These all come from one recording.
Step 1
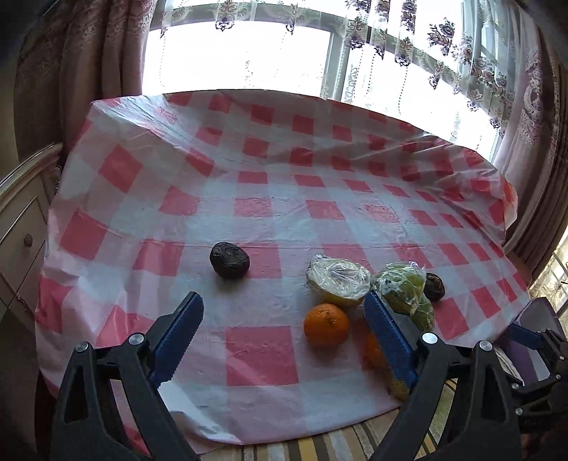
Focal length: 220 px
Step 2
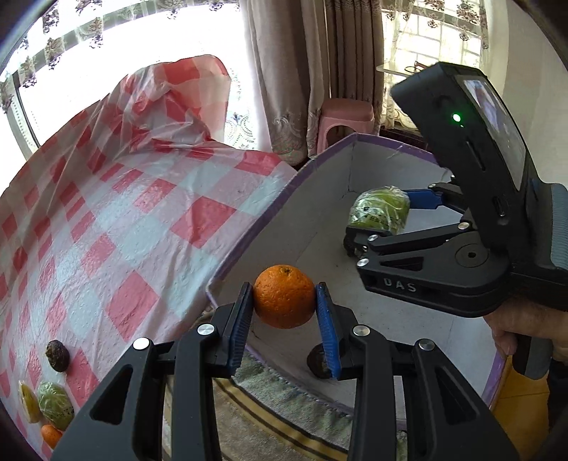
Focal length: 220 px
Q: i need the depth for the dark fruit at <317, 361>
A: 19.4 cm
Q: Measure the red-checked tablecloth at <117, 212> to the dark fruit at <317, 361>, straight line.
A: 32.0 cm
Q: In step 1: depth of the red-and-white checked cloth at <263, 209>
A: 32.6 cm
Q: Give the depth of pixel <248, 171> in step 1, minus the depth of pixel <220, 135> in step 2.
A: 5.8 cm
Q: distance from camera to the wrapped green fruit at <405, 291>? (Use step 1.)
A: 16.4 cm
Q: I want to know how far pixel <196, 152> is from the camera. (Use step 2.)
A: 30.9 cm
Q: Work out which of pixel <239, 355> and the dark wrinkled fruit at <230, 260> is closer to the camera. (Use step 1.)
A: pixel <239, 355>
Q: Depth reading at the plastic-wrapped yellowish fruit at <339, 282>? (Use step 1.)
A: 19.0 cm
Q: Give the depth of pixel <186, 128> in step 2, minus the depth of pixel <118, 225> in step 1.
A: 6.2 cm
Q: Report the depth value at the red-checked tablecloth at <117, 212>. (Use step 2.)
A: 24.5 cm
